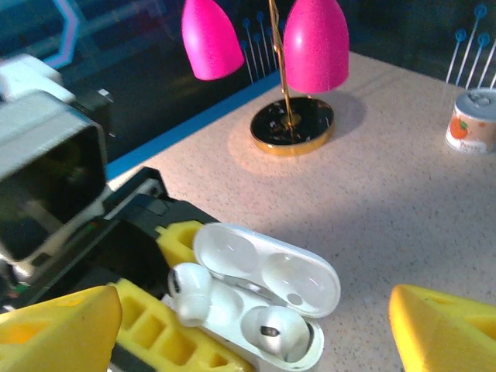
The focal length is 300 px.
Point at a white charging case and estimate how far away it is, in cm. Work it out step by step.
Pixel: (257, 270)
Edges: (237, 352), (278, 240)
Size in pixels = √((278 - 237)² + (352 - 240)²) = 119 px
Real size ≈ 4.2 cm
Distance from the camera = focal length × real size / size in pixels = 300 × 4.2 / 119 = 10.6 cm
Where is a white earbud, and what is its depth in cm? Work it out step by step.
Pixel: (276, 329)
Edges: (246, 313), (308, 345)
Size in pixels = √((308 - 246)² + (345 - 313)²) = 70 px
Real size ≈ 2.3 cm
Distance from the camera = focal length × real size / size in pixels = 300 × 2.3 / 70 = 9.9 cm
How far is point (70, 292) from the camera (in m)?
0.118
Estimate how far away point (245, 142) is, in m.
0.580
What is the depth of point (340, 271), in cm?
36.8
